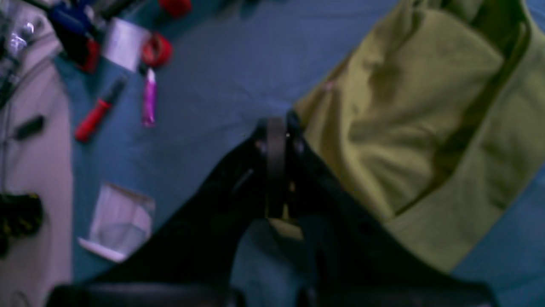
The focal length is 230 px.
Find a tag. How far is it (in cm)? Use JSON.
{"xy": [125, 39], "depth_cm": 41.4}
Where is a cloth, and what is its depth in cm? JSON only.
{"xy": [423, 114], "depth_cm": 19.8}
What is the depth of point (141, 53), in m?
0.39
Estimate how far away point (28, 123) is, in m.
0.51
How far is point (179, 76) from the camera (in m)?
0.35
